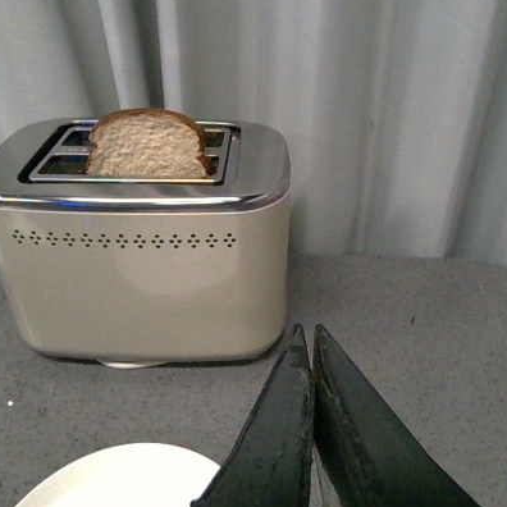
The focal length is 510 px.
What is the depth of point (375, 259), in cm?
61.3
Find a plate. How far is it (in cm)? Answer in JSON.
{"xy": [131, 483], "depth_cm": 37.0}
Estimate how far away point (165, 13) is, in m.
0.494
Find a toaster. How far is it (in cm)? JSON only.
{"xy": [126, 272], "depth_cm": 39.7}
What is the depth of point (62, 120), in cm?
48.1
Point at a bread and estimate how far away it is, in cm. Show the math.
Pixel: (154, 144)
Edges: (89, 141), (204, 144)
Size in the image = sqrt((204 - 89)**2 + (144 - 141)**2) = 115 px
True size ~ 9.5 cm
Distance from the camera = focal length * true size / size in the image = 510 * 9.5 / 115 = 42.1 cm
